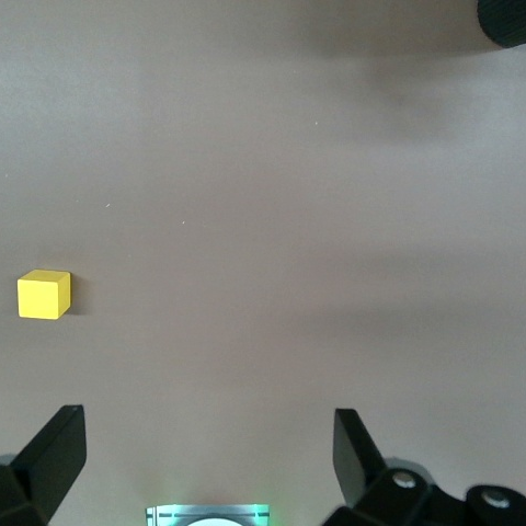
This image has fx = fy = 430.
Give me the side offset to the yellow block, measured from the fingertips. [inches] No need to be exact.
9 inches left
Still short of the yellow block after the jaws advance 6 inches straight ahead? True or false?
true
